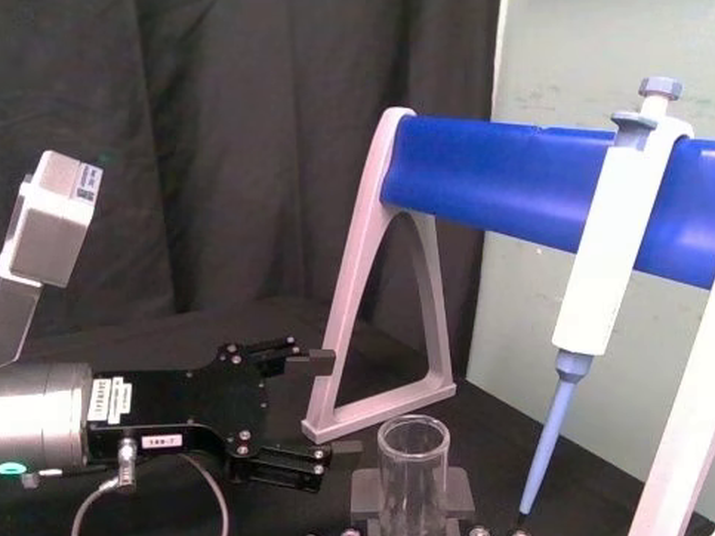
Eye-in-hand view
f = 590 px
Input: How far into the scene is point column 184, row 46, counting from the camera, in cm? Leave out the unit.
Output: 70.5
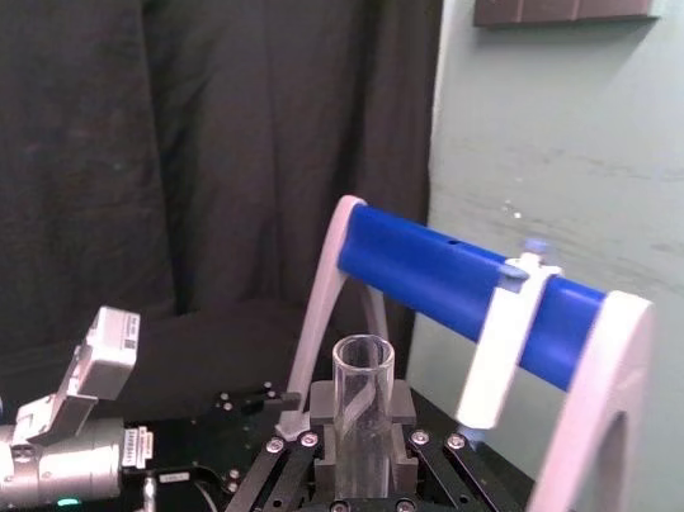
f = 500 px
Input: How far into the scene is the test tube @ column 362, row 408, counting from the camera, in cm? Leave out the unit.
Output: 13.7
